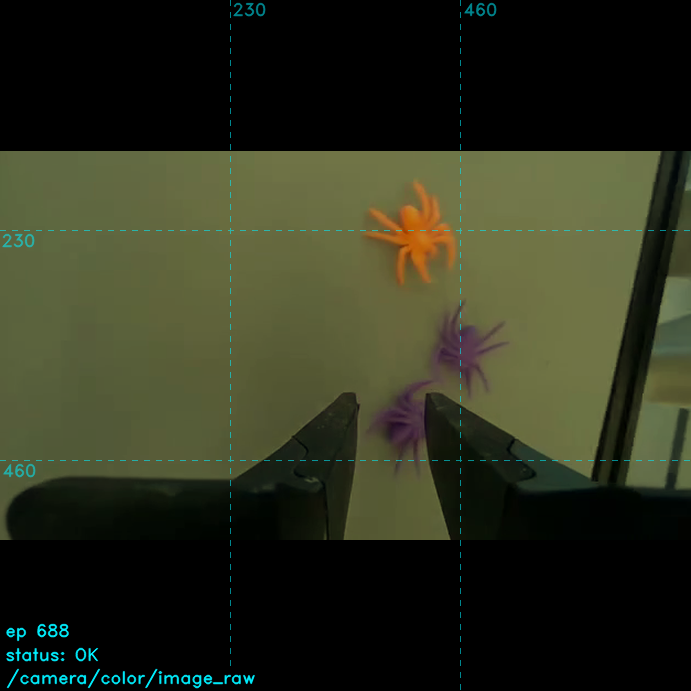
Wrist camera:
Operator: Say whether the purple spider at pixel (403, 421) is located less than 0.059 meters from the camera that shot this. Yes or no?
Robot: No.
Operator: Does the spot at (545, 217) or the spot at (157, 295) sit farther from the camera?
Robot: spot at (545, 217)
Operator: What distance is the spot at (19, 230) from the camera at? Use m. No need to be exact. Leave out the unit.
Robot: 0.09
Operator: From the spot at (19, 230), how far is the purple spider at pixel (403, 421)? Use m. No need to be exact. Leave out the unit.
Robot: 0.12
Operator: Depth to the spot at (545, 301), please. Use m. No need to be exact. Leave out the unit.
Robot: 0.14
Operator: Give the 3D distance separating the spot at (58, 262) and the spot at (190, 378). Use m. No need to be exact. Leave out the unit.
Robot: 0.04
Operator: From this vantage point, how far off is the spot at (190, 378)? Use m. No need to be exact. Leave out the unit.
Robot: 0.10
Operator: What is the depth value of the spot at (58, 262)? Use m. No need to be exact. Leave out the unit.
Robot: 0.09
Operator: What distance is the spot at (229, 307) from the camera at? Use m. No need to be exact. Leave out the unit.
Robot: 0.10
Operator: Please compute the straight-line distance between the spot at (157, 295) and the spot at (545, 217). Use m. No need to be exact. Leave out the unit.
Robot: 0.14
